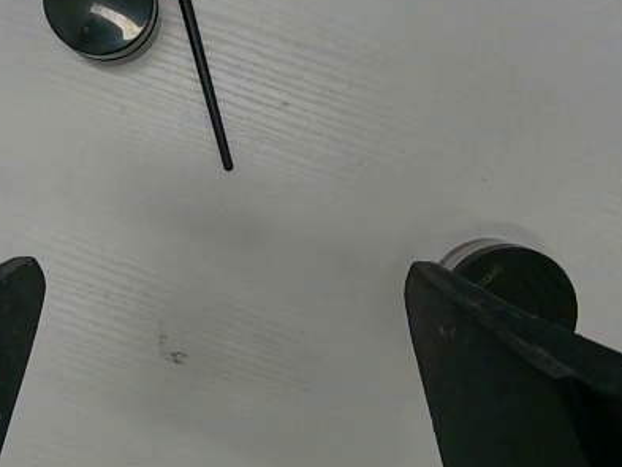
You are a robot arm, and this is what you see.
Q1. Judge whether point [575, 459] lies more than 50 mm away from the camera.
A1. Yes.

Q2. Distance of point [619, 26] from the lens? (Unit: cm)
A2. 30.5 cm.

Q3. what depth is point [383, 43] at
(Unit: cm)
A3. 28.8 cm.

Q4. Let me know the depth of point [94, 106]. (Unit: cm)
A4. 27.2 cm.

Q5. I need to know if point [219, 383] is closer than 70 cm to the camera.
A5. Yes.

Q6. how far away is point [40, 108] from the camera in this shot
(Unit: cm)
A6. 26.8 cm.

